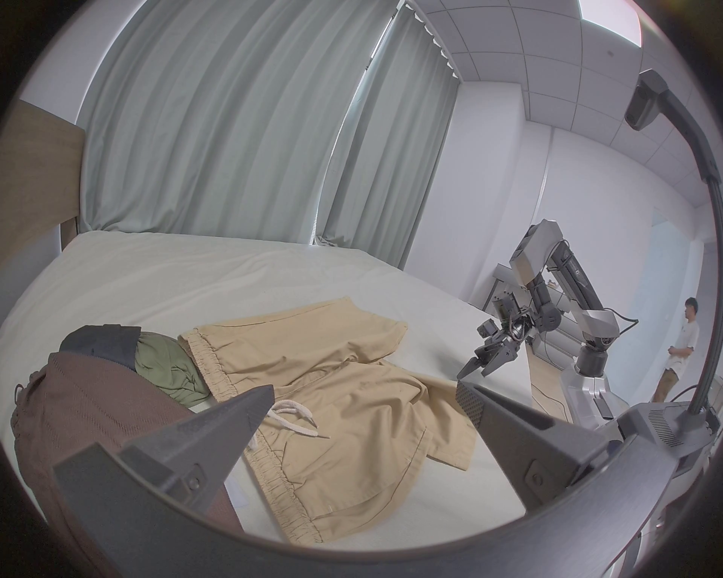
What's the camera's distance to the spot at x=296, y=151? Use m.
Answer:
1.008
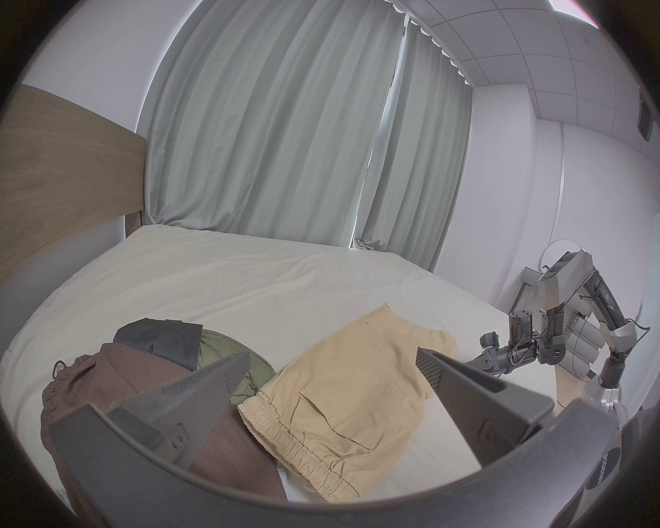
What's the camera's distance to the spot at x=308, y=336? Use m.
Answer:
0.359
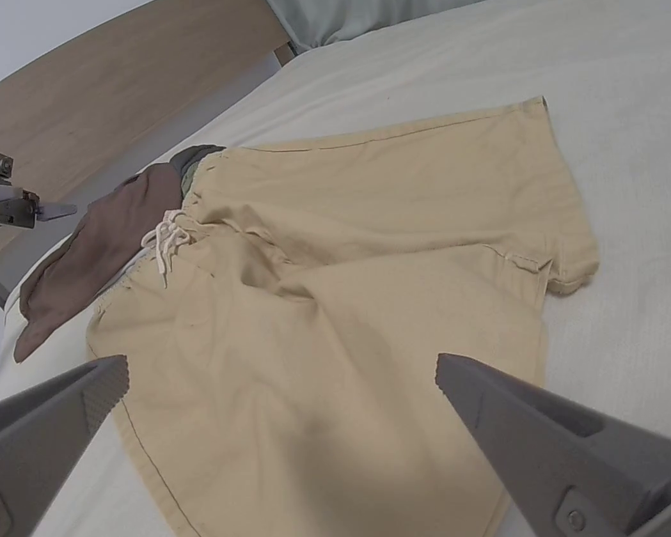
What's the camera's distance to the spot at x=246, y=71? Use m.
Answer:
1.134
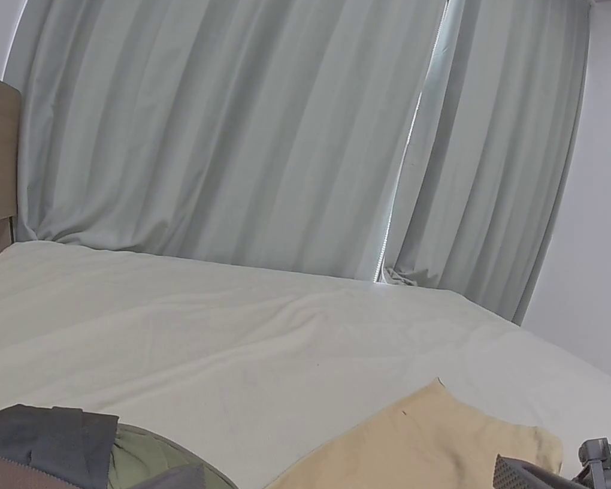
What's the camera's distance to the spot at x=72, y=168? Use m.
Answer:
0.890
